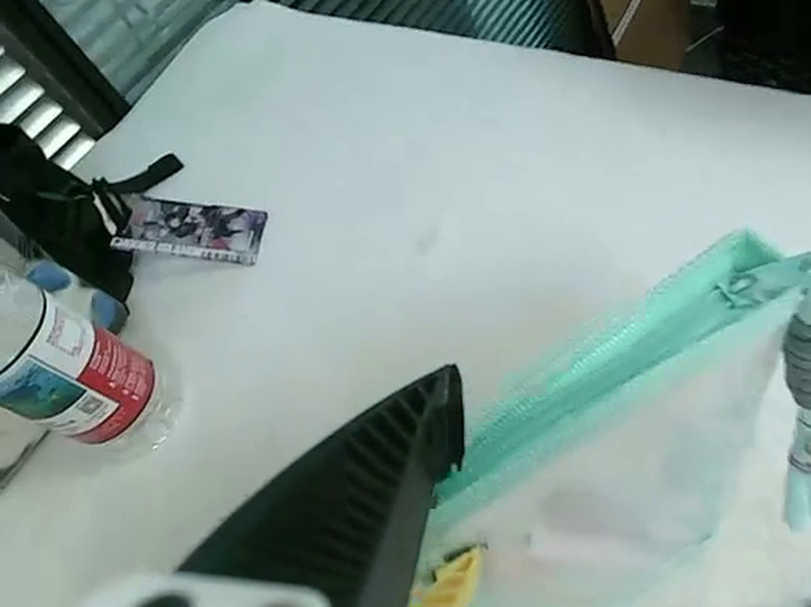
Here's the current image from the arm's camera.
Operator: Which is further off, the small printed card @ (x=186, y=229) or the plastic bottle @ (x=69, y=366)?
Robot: The small printed card.
